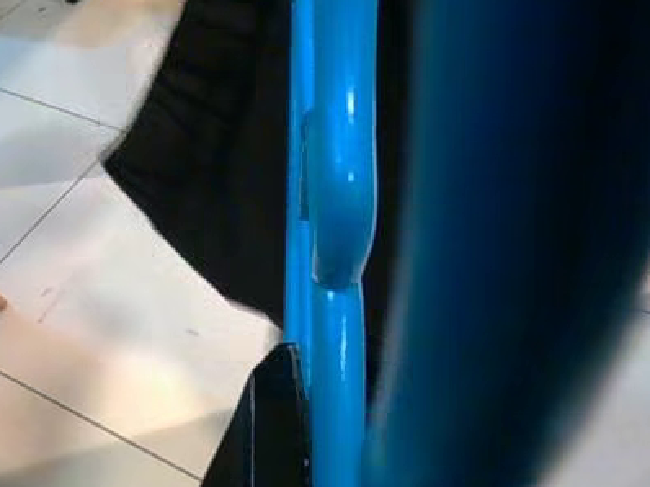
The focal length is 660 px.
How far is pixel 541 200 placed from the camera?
2.63 inches

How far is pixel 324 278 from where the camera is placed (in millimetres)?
76

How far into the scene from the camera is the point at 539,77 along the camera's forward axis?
2.54 inches

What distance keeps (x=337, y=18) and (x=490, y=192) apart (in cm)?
2.3

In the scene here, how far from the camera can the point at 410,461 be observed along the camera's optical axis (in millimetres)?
72

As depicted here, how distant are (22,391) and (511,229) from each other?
3.219 feet

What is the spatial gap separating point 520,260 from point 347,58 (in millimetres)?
27

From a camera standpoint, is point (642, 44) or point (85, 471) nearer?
point (642, 44)

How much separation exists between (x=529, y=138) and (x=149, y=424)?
86.2cm

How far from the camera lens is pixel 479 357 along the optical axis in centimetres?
7.1

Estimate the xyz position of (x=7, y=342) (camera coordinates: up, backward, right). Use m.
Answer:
(-0.145, -0.929, -0.471)

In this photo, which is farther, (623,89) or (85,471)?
(85,471)

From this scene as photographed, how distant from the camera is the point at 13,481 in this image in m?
0.83

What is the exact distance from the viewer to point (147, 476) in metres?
0.80

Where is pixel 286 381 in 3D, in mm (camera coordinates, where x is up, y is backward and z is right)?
(-17, -83, -5)

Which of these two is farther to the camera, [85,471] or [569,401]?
[85,471]

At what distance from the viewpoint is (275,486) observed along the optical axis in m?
0.07

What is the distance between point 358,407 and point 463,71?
0.127 feet

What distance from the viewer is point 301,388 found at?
83 millimetres

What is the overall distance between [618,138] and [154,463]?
0.84 meters

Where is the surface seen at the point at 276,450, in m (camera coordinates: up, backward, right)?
(-0.023, -0.074, -0.006)
